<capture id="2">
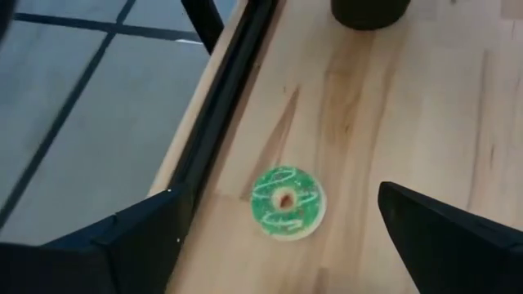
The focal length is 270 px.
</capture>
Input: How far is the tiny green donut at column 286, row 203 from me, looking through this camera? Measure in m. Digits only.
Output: 0.158
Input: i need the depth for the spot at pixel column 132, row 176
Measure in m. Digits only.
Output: 1.068
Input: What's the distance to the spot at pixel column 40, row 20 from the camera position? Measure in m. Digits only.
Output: 1.558
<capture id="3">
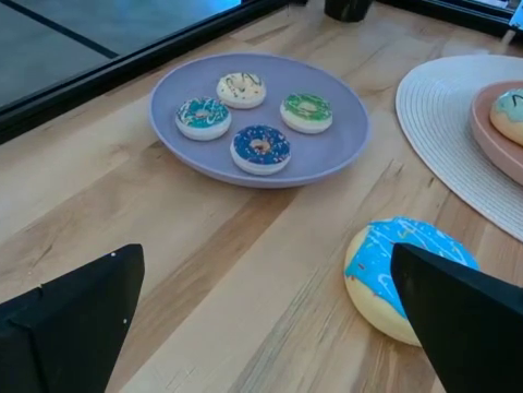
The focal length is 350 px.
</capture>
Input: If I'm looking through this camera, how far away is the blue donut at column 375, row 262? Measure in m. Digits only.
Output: 0.209
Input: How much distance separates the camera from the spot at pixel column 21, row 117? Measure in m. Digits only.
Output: 0.290
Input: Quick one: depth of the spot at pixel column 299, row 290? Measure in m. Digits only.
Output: 0.222
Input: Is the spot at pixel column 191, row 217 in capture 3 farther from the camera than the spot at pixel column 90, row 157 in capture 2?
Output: No.
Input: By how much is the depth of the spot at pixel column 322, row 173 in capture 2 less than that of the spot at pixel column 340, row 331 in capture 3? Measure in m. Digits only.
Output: 0.034
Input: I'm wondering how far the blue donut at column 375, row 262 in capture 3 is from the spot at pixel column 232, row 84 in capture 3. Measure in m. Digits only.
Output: 0.210
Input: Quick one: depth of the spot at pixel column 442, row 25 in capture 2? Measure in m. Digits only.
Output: 0.192
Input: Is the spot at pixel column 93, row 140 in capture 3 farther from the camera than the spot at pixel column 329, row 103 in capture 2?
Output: Yes.
